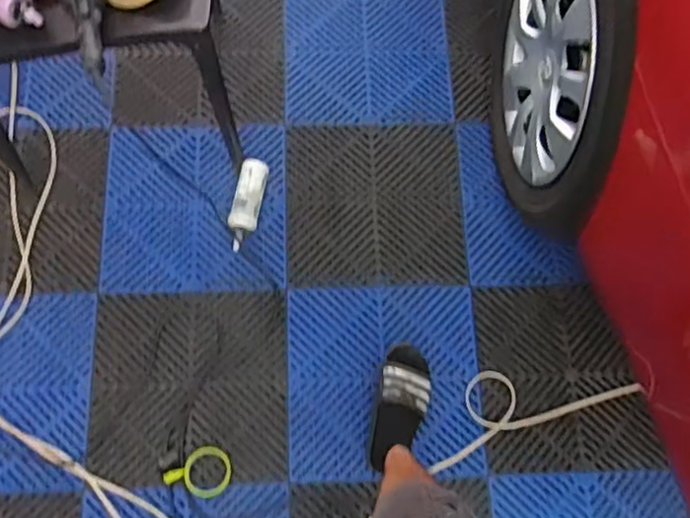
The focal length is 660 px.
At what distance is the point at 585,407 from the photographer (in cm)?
133.3

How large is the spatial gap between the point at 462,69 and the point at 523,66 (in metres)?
0.278

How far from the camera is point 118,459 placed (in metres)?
1.268

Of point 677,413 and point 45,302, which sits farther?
point 45,302

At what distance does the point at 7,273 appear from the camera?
1.394 metres

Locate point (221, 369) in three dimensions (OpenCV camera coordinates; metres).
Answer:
(-0.252, 0.226, 1.328)

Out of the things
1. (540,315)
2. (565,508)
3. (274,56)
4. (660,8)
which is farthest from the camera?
(274,56)

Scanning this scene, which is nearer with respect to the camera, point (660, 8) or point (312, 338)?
point (660, 8)

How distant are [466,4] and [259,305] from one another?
91.3 cm

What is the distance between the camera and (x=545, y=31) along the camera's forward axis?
120.3cm

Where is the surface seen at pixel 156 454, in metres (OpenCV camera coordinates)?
(-0.369, 0.382, 1.264)

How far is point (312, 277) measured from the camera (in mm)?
1405

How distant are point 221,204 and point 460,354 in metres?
0.603

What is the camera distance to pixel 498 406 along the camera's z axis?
132.2 cm

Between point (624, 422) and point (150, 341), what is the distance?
3.189 feet

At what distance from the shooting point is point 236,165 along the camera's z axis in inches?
54.87

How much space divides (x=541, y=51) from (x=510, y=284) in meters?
0.476

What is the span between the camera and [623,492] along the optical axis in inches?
50.31

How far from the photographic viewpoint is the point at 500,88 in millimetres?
1454

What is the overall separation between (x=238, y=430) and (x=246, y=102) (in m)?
0.751

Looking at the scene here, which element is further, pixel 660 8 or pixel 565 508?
pixel 565 508

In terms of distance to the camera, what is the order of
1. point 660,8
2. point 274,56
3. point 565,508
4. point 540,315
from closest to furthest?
point 660,8
point 565,508
point 540,315
point 274,56

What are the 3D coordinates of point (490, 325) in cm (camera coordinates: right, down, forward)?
(31.1, 14.3, 140.8)
